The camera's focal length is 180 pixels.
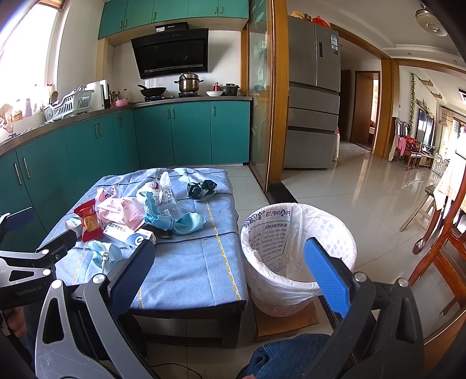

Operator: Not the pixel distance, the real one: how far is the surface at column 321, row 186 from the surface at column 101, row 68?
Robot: 2.83 meters.
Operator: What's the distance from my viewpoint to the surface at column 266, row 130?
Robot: 1.42 meters.
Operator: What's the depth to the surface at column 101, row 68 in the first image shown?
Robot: 1.31 meters.
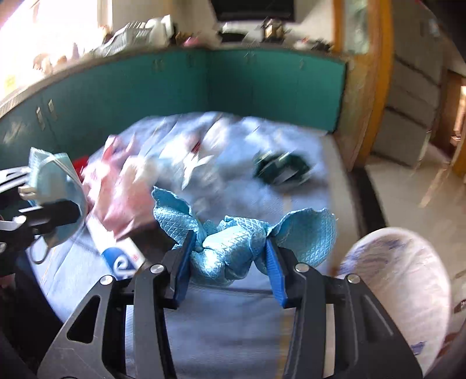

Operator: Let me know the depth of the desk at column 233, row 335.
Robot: 0.11 meters.
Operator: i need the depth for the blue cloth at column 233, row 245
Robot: 0.10 meters.
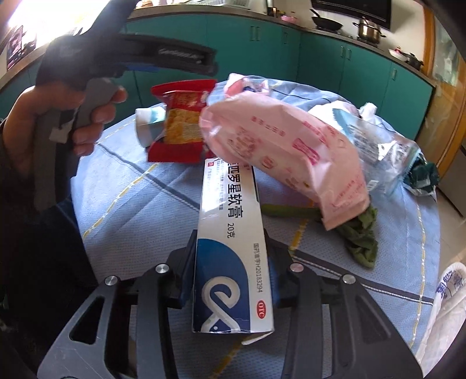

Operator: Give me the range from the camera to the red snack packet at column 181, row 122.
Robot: 0.16 meters.
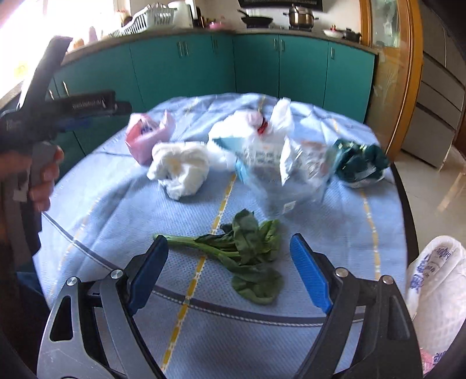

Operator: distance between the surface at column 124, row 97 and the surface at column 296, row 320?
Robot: 0.87 meters.
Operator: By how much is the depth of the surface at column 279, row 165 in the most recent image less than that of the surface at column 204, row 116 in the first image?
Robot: 1.62 meters.
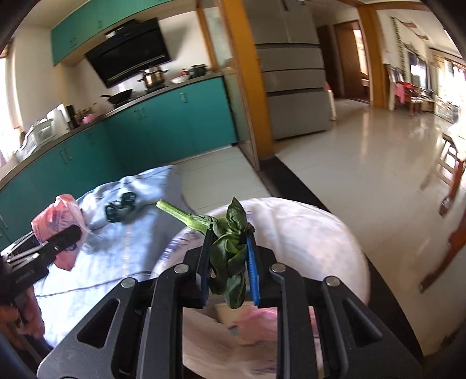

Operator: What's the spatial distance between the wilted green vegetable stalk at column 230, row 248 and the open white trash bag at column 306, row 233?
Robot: 0.22 meters.
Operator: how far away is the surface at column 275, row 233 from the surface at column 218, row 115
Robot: 1.57 meters.
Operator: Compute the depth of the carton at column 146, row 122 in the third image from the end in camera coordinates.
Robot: 0.18 meters.
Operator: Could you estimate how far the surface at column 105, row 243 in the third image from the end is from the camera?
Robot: 0.12 meters.
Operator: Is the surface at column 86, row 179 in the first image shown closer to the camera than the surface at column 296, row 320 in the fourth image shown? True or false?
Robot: False.
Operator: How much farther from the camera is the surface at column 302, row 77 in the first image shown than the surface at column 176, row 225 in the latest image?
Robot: 1.14 meters.
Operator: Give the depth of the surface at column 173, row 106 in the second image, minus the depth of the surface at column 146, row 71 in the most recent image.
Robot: -0.26 meters.
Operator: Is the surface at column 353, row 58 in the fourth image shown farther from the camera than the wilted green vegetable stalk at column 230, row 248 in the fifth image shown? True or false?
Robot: True.
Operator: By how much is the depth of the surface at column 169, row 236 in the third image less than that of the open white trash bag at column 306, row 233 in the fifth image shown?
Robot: 0.15 meters.
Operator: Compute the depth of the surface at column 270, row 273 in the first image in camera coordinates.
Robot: 0.29 meters.
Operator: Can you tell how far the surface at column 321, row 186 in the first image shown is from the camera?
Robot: 1.68 meters.
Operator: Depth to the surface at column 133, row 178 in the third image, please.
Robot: 0.17 meters.
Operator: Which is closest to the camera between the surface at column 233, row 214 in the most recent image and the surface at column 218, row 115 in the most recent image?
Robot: The surface at column 233, row 214 in the most recent image.
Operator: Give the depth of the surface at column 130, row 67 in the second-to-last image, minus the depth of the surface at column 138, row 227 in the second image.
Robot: 0.41 meters.
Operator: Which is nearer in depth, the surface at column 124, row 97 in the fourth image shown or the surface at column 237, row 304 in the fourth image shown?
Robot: The surface at column 237, row 304 in the fourth image shown.
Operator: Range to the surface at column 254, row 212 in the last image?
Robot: 0.31 meters.
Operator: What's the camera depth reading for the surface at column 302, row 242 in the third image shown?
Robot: 0.12 meters.
